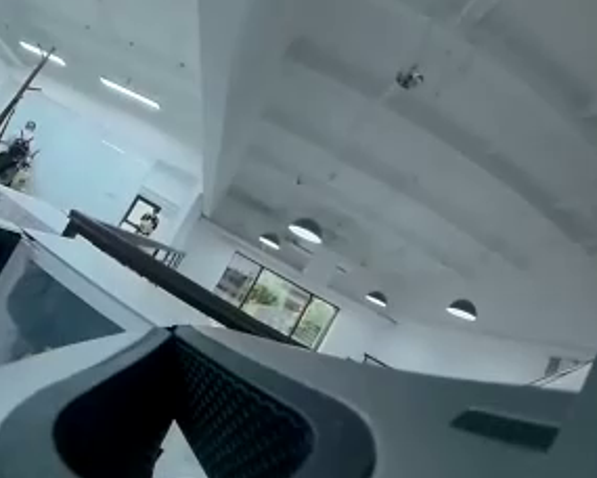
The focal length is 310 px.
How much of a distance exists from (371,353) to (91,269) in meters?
6.998

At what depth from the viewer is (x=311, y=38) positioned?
2.785 m

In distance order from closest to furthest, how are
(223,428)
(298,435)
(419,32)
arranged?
(298,435) → (223,428) → (419,32)

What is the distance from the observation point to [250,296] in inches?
235.62

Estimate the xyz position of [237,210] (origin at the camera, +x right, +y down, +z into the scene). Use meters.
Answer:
(-1.131, -0.529, 6.052)

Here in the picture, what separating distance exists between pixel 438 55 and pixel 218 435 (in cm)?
320.1

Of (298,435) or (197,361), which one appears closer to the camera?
(298,435)

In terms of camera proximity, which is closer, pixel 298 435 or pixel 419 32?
pixel 298 435

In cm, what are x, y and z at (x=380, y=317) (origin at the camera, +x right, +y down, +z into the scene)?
(172.3, 162.4, 708.8)

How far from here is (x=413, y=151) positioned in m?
3.835

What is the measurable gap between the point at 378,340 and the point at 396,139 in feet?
14.668

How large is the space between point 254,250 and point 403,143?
11.325 ft

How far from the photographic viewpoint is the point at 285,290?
6.266m

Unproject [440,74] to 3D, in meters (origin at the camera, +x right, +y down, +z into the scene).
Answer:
(1.374, -1.376, 2.751)

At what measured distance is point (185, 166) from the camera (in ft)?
16.541

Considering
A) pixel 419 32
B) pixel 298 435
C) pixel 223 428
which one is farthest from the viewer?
pixel 419 32

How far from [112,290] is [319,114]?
148.33 inches

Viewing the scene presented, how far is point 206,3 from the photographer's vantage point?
3.850 feet

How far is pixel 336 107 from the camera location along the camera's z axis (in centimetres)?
359.1

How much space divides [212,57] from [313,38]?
1609 mm

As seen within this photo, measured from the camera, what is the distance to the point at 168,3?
269.5 centimetres

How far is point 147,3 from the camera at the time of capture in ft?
8.883
